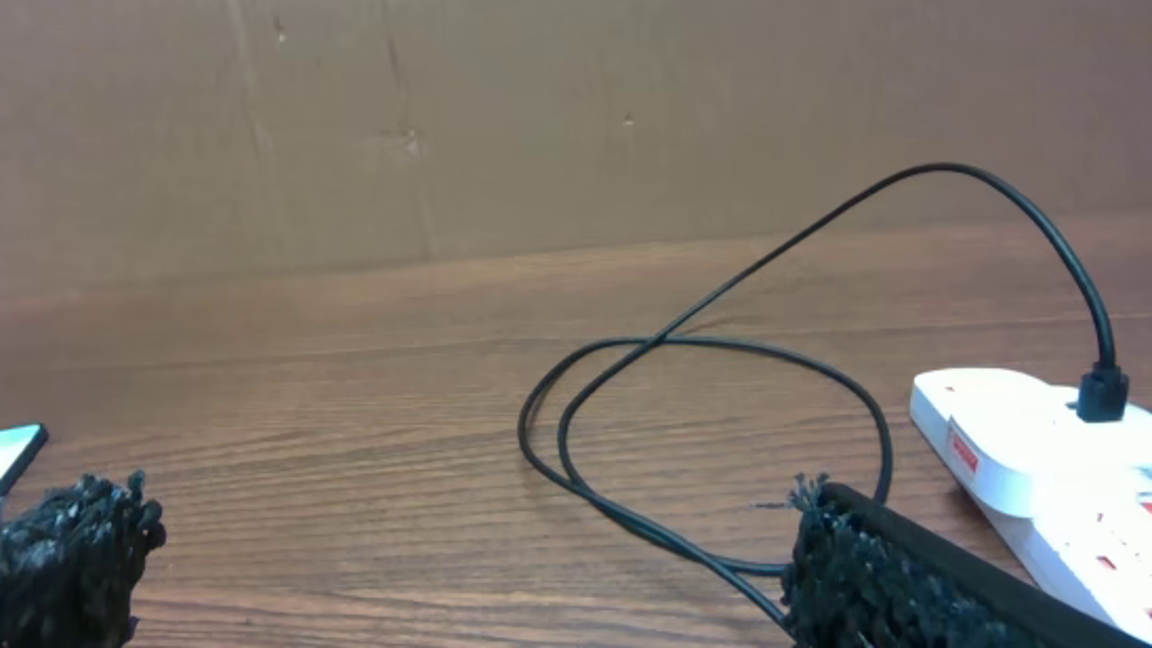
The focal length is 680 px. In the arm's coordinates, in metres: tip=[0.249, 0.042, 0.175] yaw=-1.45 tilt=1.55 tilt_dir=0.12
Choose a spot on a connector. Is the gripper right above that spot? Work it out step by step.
Connector: at (1104, 386)
Where the gripper would land: below the picture
Gap right in the picture ≈ 0.228 m
Gap up in the picture ≈ 0.147 m
Picture right, in the arm's axes = (cos(yaw), sin(yaw)) = (cos(-1.45), sin(-1.45)) = (0.121, -0.993)
Picture up, in the arm's axes = (-sin(yaw), cos(yaw)) = (0.993, 0.121)
Move = gap right × picture right + gap up × picture up = 0.228 × (0.121, -0.993) + 0.147 × (0.993, 0.121) = (0.174, -0.209) m
New position = tip + move = (0.249, 0.042) + (0.174, -0.209) = (0.423, -0.167) m
Length of the move = √(0.174² + (-0.209)²) = 0.272 m
Lined up (within 0.02 m)? 0.272 ≥ 0.02, so no
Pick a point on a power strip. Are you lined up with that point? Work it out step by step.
Power strip: at (1054, 472)
Where the gripper would land: below the picture
Gap right in the picture ≈ 0.202 m
Gap up in the picture ≈ 0.129 m
Picture right, in the arm's axes = (cos(yaw), sin(yaw)) = (cos(-1.45), sin(-1.45)) = (0.121, -0.993)
Picture up, in the arm's axes = (-sin(yaw), cos(yaw)) = (0.993, 0.121)
Move = gap right × picture right + gap up × picture up = 0.202 × (0.121, -0.993) + 0.129 × (0.993, 0.121) = (0.153, -0.185) m
New position = tip + move = (0.249, 0.042) + (0.153, -0.185) = (0.402, -0.143) m
Length of the move = √(0.153² + (-0.185)²) = 0.240 m
Lined up (within 0.02 m)? 0.240 ≥ 0.02, so no
